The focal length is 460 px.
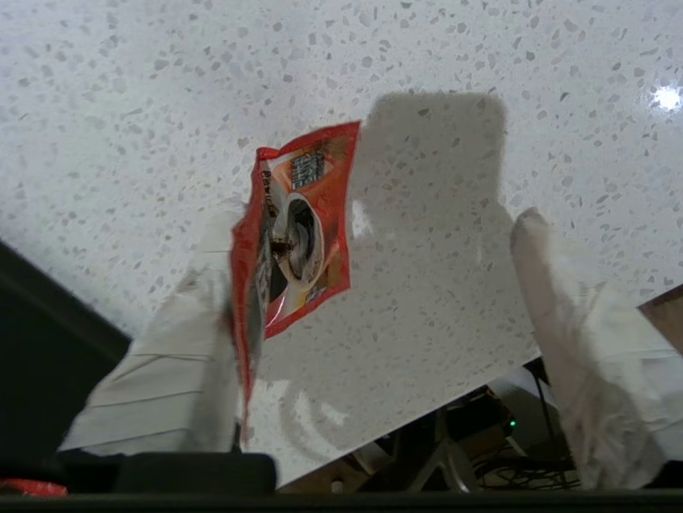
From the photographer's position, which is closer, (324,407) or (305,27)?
(305,27)

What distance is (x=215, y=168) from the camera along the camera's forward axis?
0.542ft

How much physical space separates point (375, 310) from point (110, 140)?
119mm

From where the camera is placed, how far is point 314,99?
6.01 inches

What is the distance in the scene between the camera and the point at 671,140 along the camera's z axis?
0.519 feet

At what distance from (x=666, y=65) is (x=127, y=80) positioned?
0.175 m

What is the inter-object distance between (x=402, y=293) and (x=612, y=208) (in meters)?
0.087

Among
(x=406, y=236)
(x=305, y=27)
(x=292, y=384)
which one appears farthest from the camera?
(x=292, y=384)

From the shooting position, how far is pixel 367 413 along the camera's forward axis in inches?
8.94

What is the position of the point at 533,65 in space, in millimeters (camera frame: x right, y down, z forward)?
(62, -62, 146)

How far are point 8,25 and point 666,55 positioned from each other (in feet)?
0.679

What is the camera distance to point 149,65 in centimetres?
14.8

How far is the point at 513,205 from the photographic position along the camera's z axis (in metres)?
0.170

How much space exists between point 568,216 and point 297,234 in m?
0.103

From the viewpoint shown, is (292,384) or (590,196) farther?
(292,384)

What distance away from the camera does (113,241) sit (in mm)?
181

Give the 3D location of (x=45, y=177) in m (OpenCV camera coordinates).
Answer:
(-0.106, -0.029, 0.167)

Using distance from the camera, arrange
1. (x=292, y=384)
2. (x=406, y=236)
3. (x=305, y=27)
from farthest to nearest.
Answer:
(x=292, y=384) > (x=406, y=236) > (x=305, y=27)

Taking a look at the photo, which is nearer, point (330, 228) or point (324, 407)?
point (330, 228)

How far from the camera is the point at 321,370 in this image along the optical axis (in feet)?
0.700

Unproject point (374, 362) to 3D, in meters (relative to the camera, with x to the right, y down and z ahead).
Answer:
(0.016, 0.048, 0.210)

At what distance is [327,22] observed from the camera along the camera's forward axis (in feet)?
0.463
